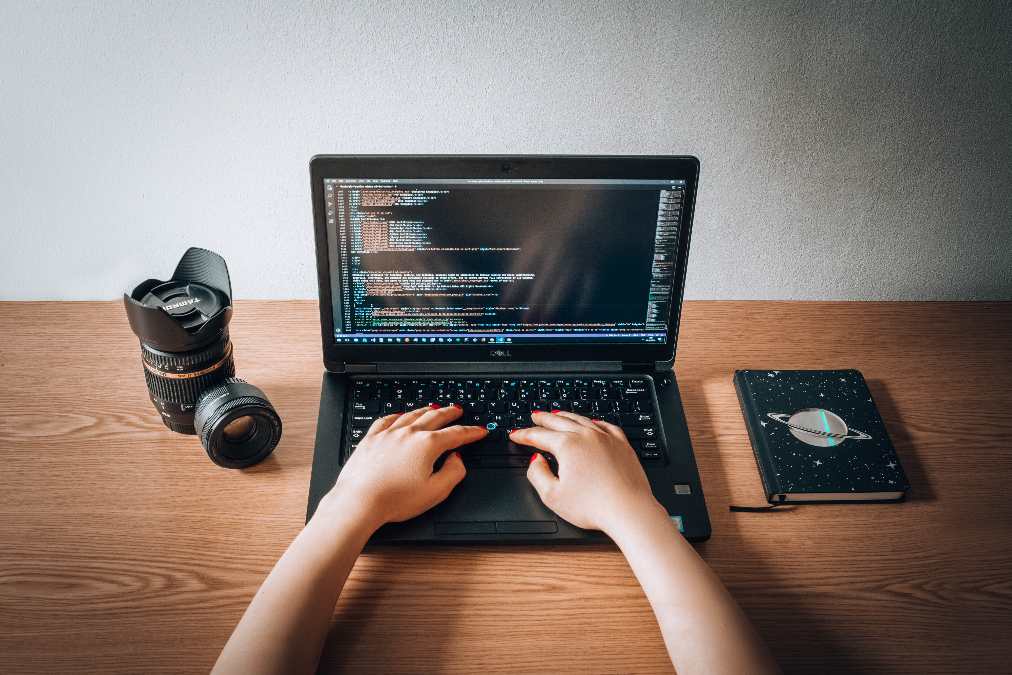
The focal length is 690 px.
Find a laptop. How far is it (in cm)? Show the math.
Position in the image: (506, 319)
Edges: (315, 225), (682, 410)
Apparent span = √((682 - 315)² + (410 - 225)²) = 411 px
Physical span ≈ 36.6 cm
Depth = focal length × physical span / apparent span = 690 × 36.6 / 411 = 61.4 cm
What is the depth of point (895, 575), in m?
0.532
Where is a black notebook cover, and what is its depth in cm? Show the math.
Position in the image: (818, 437)
Edges: (735, 376), (901, 496)
Apparent span = √((901 - 735)² + (496 - 376)²) = 205 px
Physical span ≈ 18.3 cm
Depth = focal length × physical span / apparent span = 690 × 18.3 / 205 = 61.6 cm
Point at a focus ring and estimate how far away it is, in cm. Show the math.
Position in the image: (188, 384)
Edges: (149, 391), (235, 372)
Apparent span = √((235 - 149)² + (391 - 372)²) = 88 px
Physical span ≈ 7.3 cm
Depth = focal length × physical span / apparent span = 690 × 7.3 / 88 = 57.2 cm
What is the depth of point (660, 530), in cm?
50.7
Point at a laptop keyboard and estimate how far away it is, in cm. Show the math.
Position in the image: (513, 409)
Edges: (349, 406), (659, 418)
Apparent span = √((659 - 349)² + (418 - 406)²) = 310 px
Physical span ≈ 28.0 cm
Depth = focal length × physical span / apparent span = 690 × 28.0 / 310 = 62.3 cm
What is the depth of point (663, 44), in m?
0.671
